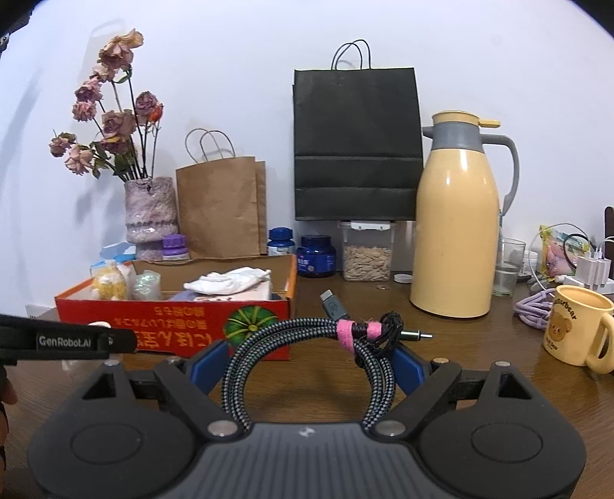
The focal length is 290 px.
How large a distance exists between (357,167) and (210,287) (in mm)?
350

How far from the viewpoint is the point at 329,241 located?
0.608 m

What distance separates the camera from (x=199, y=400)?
6.6cm

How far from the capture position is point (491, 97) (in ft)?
1.697

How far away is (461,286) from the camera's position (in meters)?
0.364

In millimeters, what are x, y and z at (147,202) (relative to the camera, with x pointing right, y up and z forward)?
(-350, 162, 539)

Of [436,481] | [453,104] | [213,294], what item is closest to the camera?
[436,481]

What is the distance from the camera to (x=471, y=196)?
33.4 centimetres

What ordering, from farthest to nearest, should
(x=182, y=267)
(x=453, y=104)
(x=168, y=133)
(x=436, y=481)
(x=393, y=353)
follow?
1. (x=168, y=133)
2. (x=453, y=104)
3. (x=182, y=267)
4. (x=393, y=353)
5. (x=436, y=481)

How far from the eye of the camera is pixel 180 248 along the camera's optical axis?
0.567 metres

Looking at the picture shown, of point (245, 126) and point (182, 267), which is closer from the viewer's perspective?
point (182, 267)

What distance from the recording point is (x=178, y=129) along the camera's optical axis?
598 millimetres

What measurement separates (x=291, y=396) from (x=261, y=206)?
46.1 centimetres

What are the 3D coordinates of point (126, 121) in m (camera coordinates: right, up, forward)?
(-0.362, 0.311, 0.422)

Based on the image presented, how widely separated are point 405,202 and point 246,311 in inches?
14.98

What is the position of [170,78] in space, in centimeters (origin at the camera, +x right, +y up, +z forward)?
(-36.7, 52.8, 55.8)

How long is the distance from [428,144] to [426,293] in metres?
0.379

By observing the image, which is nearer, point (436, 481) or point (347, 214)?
point (436, 481)

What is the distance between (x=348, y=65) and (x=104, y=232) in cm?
81.3

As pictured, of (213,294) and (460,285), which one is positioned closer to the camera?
(213,294)

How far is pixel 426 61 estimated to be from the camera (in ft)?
1.678

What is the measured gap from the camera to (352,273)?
0.567 m

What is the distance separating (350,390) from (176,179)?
0.597 meters
